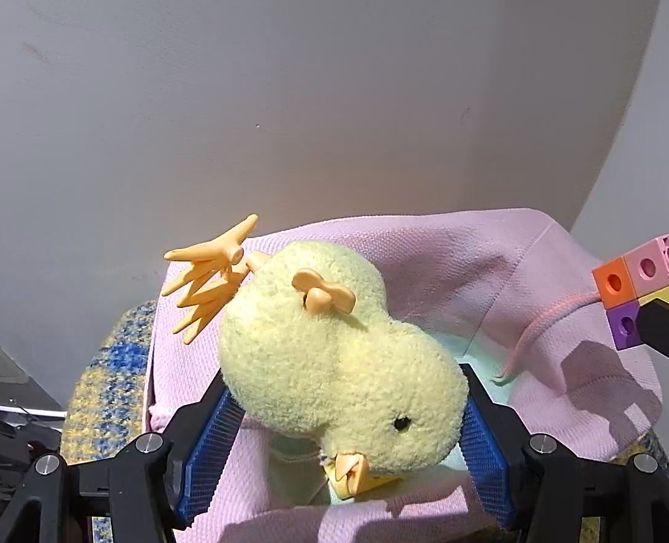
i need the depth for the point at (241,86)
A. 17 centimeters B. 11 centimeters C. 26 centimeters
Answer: C
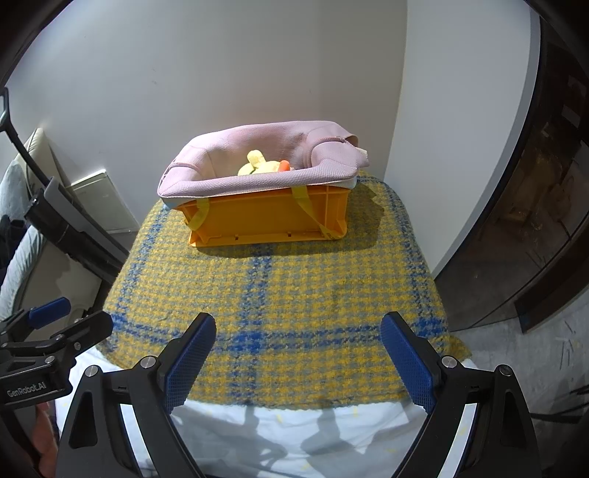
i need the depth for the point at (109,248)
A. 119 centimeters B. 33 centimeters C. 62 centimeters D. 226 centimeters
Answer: C
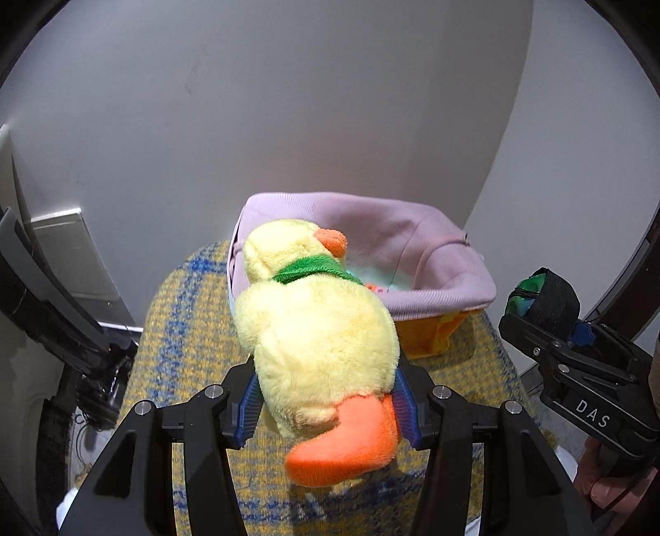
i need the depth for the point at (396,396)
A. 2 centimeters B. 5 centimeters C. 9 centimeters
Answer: C
